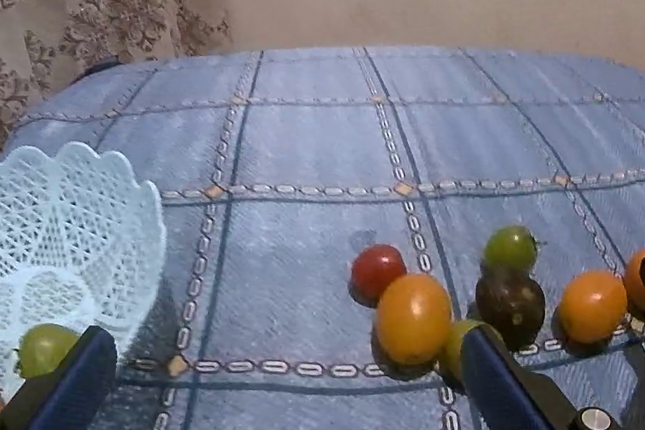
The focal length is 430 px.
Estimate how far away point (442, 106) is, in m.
0.364
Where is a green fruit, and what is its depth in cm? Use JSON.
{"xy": [45, 344], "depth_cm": 16.5}
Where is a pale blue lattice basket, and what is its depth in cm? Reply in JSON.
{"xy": [38, 239], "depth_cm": 25.0}
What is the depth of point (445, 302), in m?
0.182
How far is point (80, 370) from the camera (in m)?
0.086
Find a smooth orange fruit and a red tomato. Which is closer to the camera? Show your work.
Smooth orange fruit: at (594, 302), depth ≈ 16.8 cm
Red tomato: at (380, 265), depth ≈ 20.9 cm
Depths: 16.8 < 20.9
Closer to the camera: smooth orange fruit
